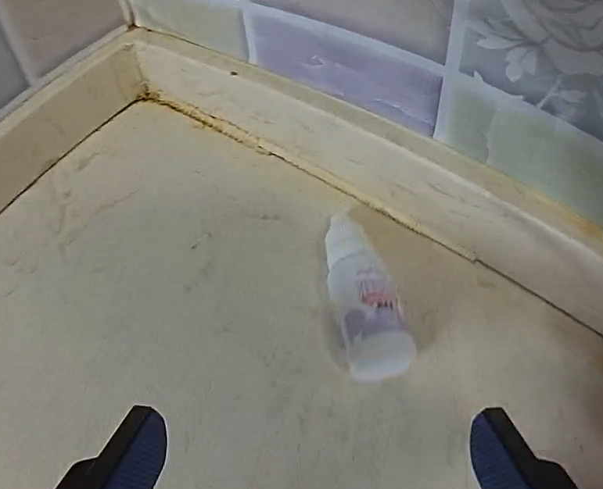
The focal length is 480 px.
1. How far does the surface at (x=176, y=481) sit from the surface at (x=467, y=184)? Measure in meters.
Around 0.159 meters.
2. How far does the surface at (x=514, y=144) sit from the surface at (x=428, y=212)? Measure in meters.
Around 0.052 meters.
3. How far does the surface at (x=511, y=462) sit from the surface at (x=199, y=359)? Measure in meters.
Around 0.133 meters.
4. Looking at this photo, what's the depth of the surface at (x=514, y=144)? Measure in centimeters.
Around 16.5 centimeters.
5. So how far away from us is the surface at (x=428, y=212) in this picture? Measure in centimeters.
Around 20.4 centimeters.
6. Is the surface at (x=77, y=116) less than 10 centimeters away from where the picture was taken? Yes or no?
No.
